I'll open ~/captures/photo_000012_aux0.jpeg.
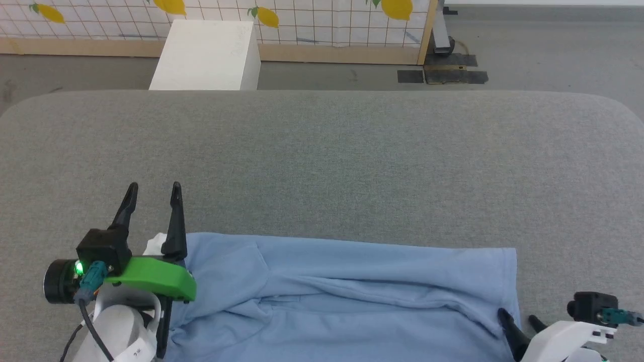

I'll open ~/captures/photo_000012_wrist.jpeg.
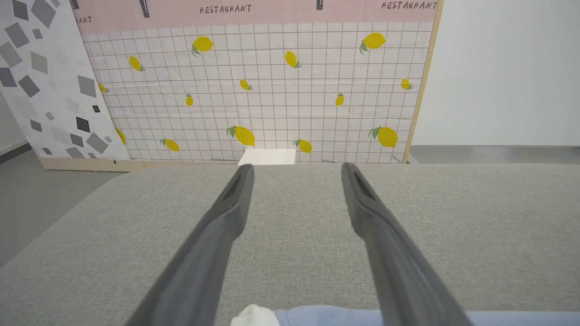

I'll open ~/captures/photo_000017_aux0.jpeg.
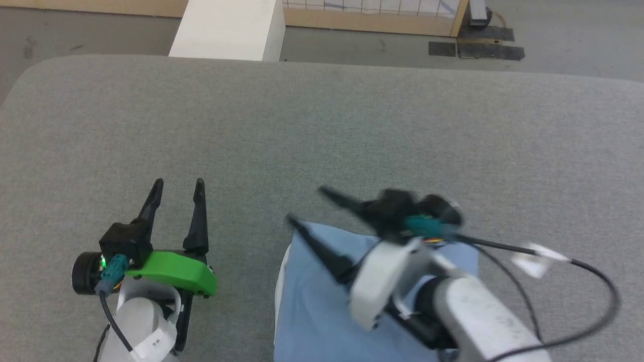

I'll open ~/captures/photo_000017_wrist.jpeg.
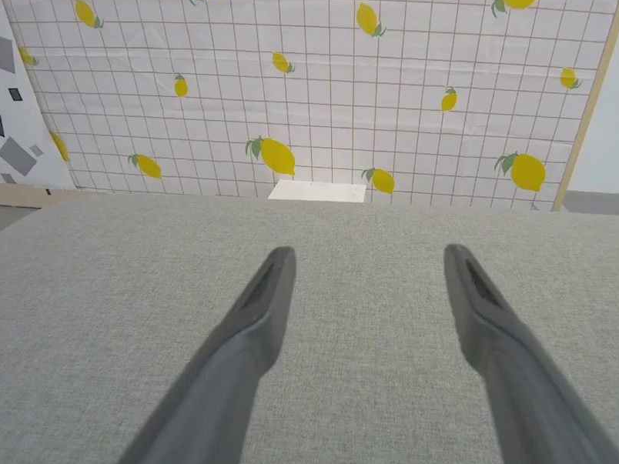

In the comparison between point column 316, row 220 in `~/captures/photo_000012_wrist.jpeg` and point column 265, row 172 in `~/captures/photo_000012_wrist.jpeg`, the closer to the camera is point column 316, row 220 in `~/captures/photo_000012_wrist.jpeg`.
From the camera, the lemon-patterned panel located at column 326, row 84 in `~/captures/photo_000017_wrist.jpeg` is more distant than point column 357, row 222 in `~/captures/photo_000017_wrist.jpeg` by 40 cm.
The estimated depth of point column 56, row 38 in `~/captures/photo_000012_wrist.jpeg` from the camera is 73 cm.
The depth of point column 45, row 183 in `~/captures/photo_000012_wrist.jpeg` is 98 cm.
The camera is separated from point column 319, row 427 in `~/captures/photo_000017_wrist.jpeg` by 19 cm.
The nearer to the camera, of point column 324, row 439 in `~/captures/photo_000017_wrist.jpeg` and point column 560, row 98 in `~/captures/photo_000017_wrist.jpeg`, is point column 324, row 439 in `~/captures/photo_000017_wrist.jpeg`.
